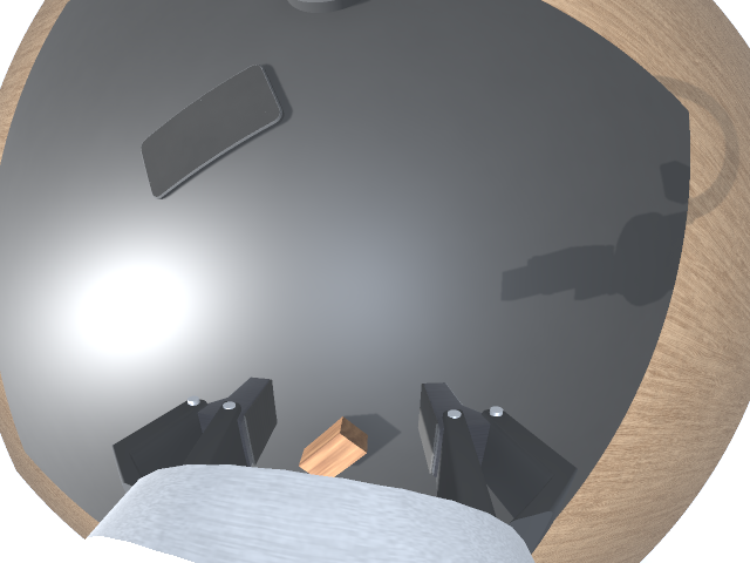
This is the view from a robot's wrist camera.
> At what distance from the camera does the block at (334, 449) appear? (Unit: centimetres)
23.7
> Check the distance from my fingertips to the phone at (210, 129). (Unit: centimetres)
25.3
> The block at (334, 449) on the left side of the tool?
Yes
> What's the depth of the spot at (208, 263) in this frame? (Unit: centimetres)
24.4
